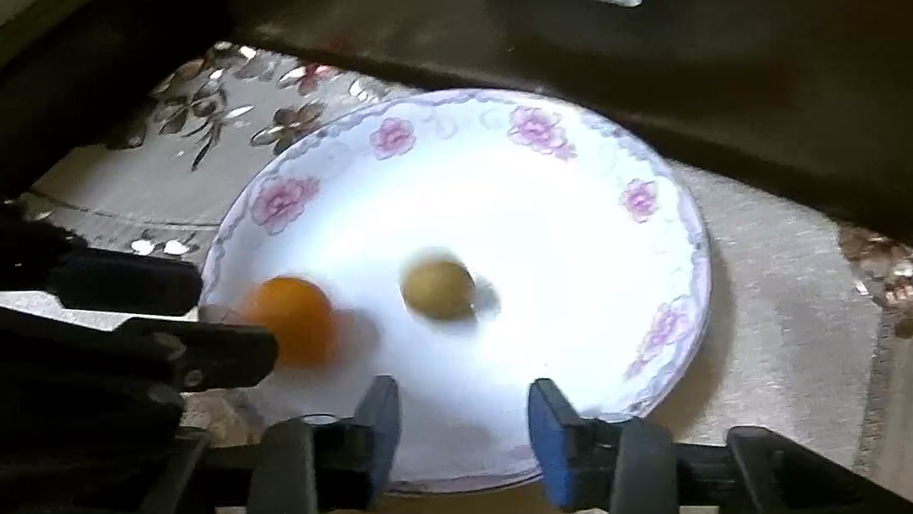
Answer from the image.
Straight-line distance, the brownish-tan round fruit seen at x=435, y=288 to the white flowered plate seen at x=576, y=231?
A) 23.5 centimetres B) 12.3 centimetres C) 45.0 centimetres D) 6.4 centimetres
D
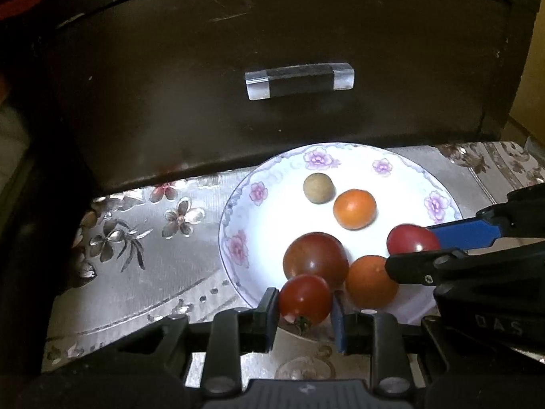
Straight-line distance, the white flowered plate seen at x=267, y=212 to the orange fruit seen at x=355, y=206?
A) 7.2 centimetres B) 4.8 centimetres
A
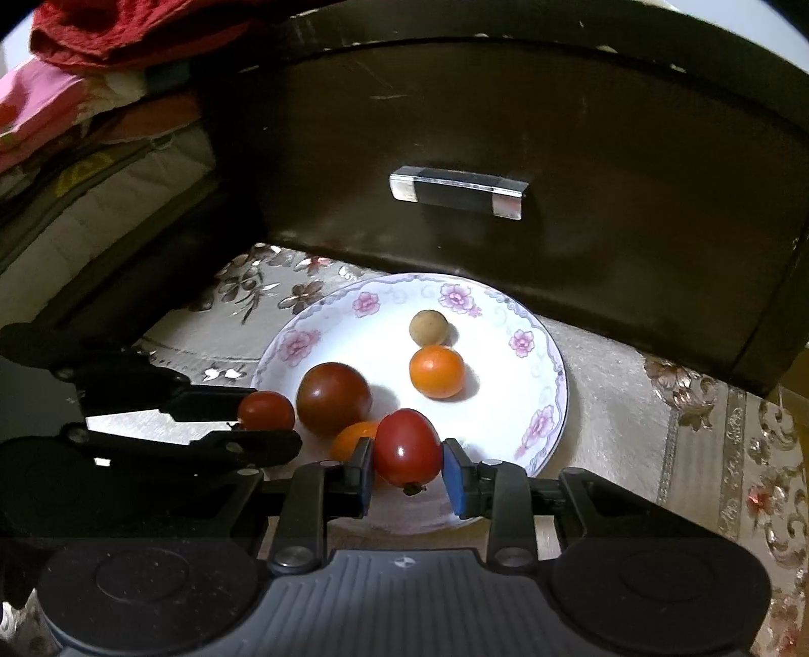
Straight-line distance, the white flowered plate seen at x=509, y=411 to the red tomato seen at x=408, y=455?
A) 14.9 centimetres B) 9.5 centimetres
B
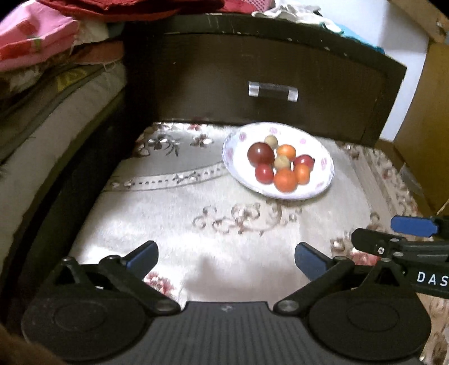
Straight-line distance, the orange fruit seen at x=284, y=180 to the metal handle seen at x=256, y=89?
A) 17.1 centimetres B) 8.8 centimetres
A
